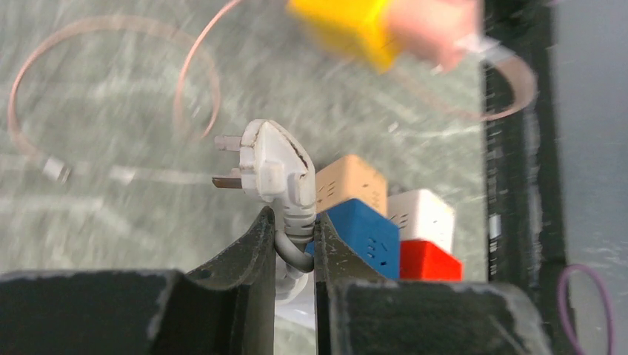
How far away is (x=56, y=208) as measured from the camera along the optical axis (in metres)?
0.289

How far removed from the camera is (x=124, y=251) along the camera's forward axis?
299mm

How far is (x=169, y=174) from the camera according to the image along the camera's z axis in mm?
318

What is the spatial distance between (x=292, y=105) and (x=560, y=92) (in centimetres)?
40.2

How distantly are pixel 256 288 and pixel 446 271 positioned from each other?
0.812 ft

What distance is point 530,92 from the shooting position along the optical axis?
0.448 metres

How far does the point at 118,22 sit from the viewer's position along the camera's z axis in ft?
1.064

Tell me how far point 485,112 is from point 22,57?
523 mm

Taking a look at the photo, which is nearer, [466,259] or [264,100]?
[264,100]

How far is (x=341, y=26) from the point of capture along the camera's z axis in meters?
0.190

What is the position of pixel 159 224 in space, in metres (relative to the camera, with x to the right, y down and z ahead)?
(-0.149, 0.044, 0.310)

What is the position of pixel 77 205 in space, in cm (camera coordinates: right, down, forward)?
(-21.9, 2.5, 29.4)

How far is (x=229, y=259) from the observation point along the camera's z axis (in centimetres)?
8.7

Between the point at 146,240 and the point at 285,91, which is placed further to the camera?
the point at 285,91

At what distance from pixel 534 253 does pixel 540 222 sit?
42mm

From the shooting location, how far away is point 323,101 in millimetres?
371

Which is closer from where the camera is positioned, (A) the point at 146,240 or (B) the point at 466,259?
(A) the point at 146,240

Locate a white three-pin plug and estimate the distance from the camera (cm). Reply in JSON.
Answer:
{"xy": [278, 166], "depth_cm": 12.0}
